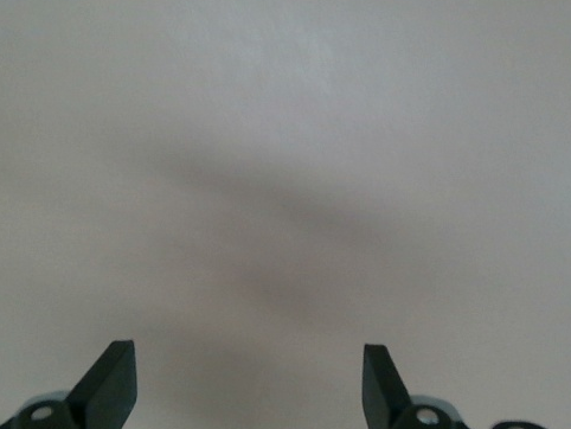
What distance is the point at (x=66, y=381) from the camera at?
53.6 cm
I'm wondering how far the point at (x=425, y=241) is from the point at (x=51, y=330).
43.0 cm
Distance from camera: which is greater, the point at (x=69, y=136) or the point at (x=212, y=423)?
the point at (x=212, y=423)
Which is nearest the camera out of the point at (x=43, y=382) and the point at (x=339, y=2)?
the point at (x=339, y=2)
the camera and the point at (x=51, y=330) more than 100 cm apart?
no
